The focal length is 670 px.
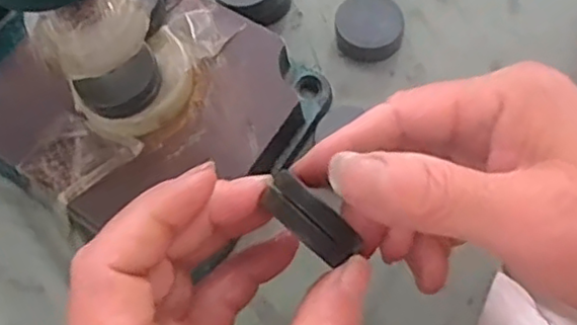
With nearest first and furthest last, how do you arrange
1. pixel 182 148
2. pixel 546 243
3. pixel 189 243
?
pixel 546 243
pixel 189 243
pixel 182 148

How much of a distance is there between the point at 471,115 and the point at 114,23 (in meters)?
0.122

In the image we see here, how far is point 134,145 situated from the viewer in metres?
0.278

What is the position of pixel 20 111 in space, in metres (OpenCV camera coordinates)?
(-0.115, -0.022, 0.286)

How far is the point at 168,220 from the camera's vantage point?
0.595ft

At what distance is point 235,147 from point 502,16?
0.154m

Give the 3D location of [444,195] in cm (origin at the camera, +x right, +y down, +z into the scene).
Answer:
(4.1, 0.8, 17.8)

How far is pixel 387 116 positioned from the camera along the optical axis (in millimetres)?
210

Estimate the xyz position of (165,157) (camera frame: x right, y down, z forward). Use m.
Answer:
(-0.050, -0.003, 0.276)

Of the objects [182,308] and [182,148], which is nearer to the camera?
[182,308]

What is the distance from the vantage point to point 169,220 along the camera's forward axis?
18.2 cm

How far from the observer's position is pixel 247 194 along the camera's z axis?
203 mm

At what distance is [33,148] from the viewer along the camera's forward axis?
0.281 m

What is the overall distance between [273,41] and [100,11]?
91 mm

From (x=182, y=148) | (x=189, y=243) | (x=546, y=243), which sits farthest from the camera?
(x=182, y=148)

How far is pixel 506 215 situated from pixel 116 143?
0.549 feet

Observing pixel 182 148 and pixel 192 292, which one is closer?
pixel 192 292

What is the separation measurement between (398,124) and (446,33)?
0.137 m

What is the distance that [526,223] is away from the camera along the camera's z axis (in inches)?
6.79

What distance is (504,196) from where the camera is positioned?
17.5 centimetres

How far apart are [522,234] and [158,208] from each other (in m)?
0.095

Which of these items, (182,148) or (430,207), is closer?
(430,207)

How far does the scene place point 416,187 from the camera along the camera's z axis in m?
0.180
